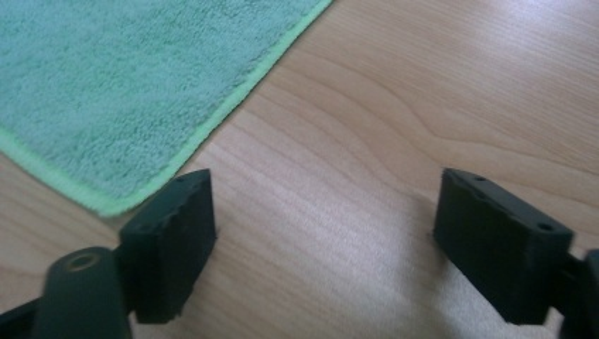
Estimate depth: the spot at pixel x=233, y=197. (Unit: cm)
~11.2 centimetres.

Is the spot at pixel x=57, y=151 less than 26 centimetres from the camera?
Yes.

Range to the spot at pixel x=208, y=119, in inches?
~4.9 inches.

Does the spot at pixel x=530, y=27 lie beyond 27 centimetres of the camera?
No.

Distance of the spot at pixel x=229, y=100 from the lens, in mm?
~129 millimetres.

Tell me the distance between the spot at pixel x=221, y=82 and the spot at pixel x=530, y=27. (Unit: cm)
~14.9 centimetres.

